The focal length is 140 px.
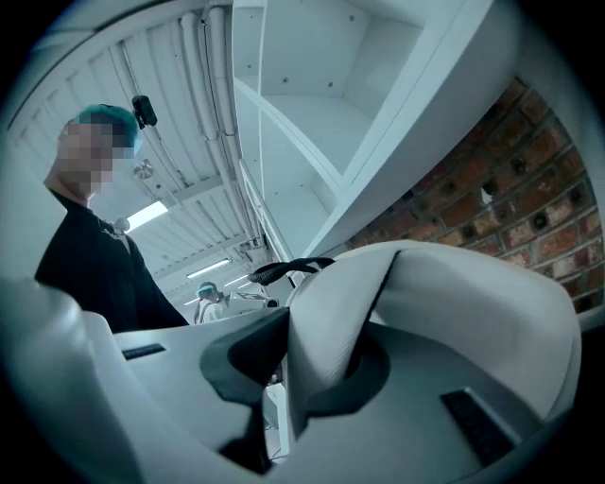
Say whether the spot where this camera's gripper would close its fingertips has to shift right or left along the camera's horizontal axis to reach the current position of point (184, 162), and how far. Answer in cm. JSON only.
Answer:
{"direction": "left", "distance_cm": 137.5}

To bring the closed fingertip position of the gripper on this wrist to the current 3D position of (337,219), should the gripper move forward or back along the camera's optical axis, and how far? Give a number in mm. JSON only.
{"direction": "forward", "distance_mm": 95}

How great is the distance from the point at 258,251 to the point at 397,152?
3.827 meters

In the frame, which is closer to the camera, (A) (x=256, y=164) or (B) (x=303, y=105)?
(B) (x=303, y=105)

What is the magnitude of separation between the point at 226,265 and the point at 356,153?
4033mm

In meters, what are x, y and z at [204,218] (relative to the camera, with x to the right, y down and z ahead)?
(-1.769, -0.357, 2.327)

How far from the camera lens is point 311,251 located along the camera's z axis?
35.0 cm

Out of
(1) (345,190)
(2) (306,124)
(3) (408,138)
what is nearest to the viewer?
(3) (408,138)

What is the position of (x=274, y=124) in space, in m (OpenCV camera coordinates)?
(-0.069, -0.300, 0.314)

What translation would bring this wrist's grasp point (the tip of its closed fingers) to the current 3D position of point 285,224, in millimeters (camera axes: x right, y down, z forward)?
(-55, -110, 476)

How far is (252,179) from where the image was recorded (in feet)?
2.135

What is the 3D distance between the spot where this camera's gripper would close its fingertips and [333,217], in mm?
142

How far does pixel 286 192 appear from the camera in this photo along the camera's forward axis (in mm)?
631

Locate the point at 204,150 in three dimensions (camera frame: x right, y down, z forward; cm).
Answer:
(-113.4, -103.2, 133.9)

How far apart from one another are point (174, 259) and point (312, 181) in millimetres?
3856

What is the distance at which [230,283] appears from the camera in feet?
12.243

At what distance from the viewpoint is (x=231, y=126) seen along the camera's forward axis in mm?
940

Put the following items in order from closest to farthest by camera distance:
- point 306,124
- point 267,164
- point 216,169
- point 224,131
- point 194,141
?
point 306,124, point 267,164, point 224,131, point 194,141, point 216,169

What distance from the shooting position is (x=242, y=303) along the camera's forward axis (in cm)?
21.7

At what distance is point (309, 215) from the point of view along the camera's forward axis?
0.619m

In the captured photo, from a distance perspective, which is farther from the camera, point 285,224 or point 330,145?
point 285,224

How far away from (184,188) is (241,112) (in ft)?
5.739

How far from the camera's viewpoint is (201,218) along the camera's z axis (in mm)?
2286

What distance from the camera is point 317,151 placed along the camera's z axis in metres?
0.173

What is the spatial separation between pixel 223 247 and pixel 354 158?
3760mm

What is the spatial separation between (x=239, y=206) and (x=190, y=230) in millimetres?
1316

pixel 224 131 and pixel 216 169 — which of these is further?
pixel 216 169
